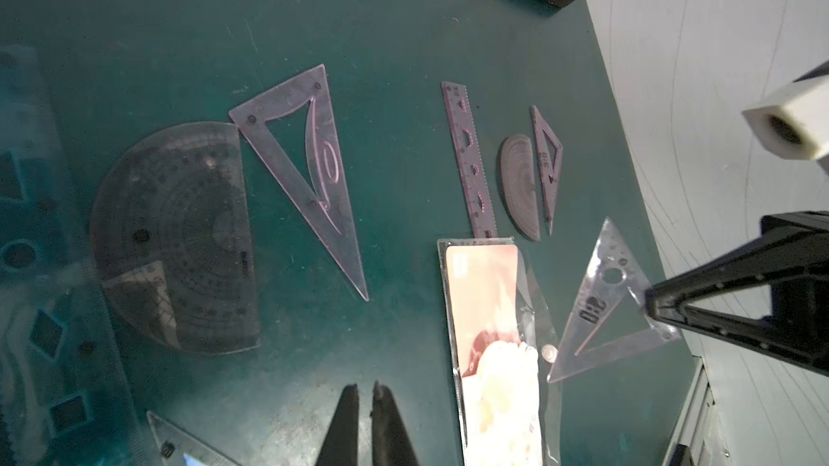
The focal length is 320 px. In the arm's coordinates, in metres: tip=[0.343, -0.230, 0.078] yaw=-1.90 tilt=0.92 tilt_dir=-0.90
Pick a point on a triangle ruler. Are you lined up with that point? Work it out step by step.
Triangle ruler: pixel (323, 201)
Where the gripper would land if lowered vertically: (287, 377)
Offset right in the image ≈ 0.013 m
Offset up in the image ≈ 0.082 m
Image right, in the arm's axes = (cos(yaw), sin(yaw)) = (cos(-1.90), sin(-1.90)) = (-0.323, -0.946)
Image up, in the arm's axes = (-sin(yaw), cos(yaw)) = (0.946, -0.323)
Move = offset right · image right + offset up · image up = 0.013 · (-0.323, -0.946) + 0.082 · (0.946, -0.323) = (0.073, -0.039) m
New position = tip + move = (0.343, -0.230) + (0.073, -0.039) = (0.416, -0.269) m
Length of the move = √(0.073² + (-0.039)²) = 0.083 m
Lined up (within 0.02 m)? 0.083 ≥ 0.02, so no
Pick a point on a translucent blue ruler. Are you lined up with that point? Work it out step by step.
Translucent blue ruler: pixel (69, 319)
Where the gripper would land if lowered vertically: (287, 377)
Offset right in the image ≈ -0.079 m
Offset up in the image ≈ 0.024 m
Image right, in the arm's axes = (cos(yaw), sin(yaw)) = (cos(-1.90), sin(-1.90)) = (-0.323, -0.946)
Image up, in the arm's axes = (-sin(yaw), cos(yaw)) = (0.946, -0.323)
Move = offset right · image right + offset up · image up = -0.079 · (-0.323, -0.946) + 0.024 · (0.946, -0.323) = (0.048, 0.067) m
New position = tip + move = (0.343, -0.230) + (0.048, 0.067) = (0.391, -0.163) m
Length of the move = √(0.048² + 0.067²) = 0.082 m
Lined up (within 0.02 m)? 0.082 ≥ 0.02, so no
